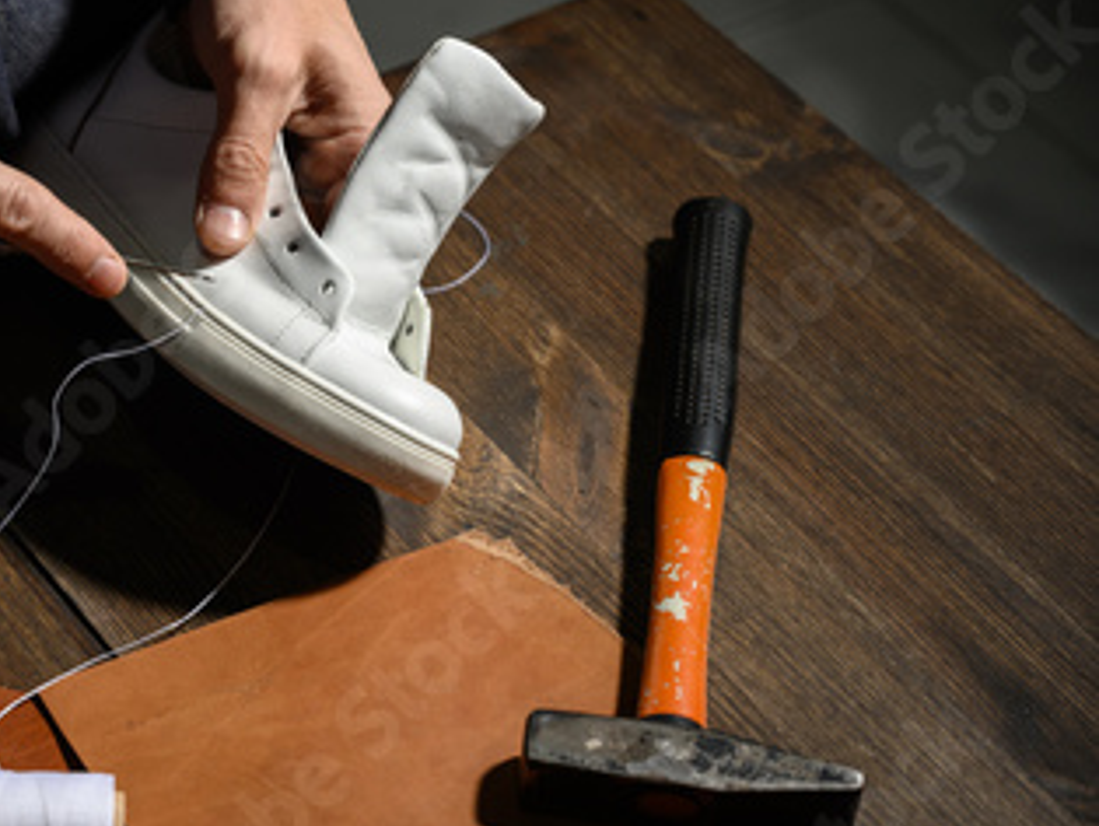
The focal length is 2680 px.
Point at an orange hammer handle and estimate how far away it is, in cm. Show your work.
Pixel: (694, 460)
Opposite edges: (673, 712), (715, 201)
Size in the image = √((715 - 673)² + (712 - 201)²) = 513 px
Real size ≈ 20.5 cm
Depth = focal length · real size / size in the image = 2680 · 20.5 / 513 = 107.1 cm
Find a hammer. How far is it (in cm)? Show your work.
Pixel: (677, 628)
Opposite edges: (684, 824), (705, 201)
Size in the image = √((705 - 684)² + (824 - 201)²) = 623 px
Real size ≈ 22.4 cm
Depth = focal length · real size / size in the image = 2680 · 22.4 / 623 = 96.4 cm
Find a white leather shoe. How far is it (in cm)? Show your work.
Pixel: (295, 274)
Opposite edges: (61, 110), (460, 414)
Size in the image = √((460 - 61)² + (414 - 110)²) = 502 px
Real size ≈ 20.3 cm
Depth = focal length · real size / size in the image = 2680 · 20.3 / 502 = 108.4 cm
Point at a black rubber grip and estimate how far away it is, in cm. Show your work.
Pixel: (705, 330)
Opposite edges: (694, 456), (715, 201)
Size in the image = √((715 - 694)² + (456 - 201)²) = 256 px
Real size ≈ 10.7 cm
Depth = focal length · real size / size in the image = 2680 · 10.7 / 256 = 112.0 cm
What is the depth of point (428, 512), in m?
1.08
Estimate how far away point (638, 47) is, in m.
1.28
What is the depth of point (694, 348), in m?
1.11
